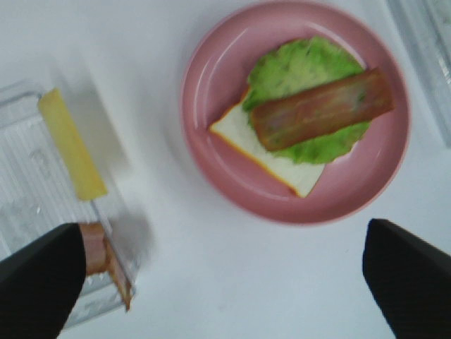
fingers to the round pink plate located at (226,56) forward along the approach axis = 23.2 centimetres
